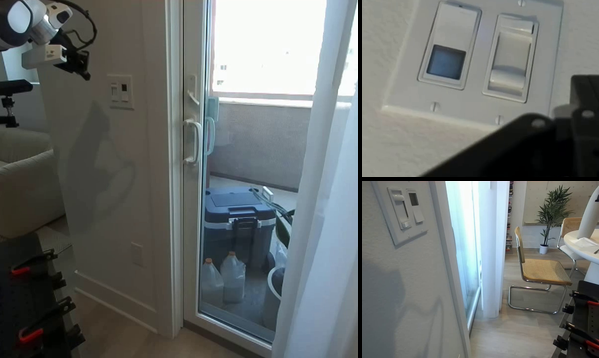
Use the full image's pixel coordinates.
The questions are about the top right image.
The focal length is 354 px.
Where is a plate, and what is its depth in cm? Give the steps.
Pixel: (483, 45)
Edge pixels: (404, 39), (555, 71)
Span in the image = √((555 − 404)² + (71 − 39)²) = 154 px
Actual span ≈ 11.5 cm
Distance from the camera = focal length × actual span ÷ span in the image = 354 × 11.5 ÷ 154 = 26.4 cm
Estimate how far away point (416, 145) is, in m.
0.237
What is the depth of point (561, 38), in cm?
28.9
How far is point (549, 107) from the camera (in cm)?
26.3
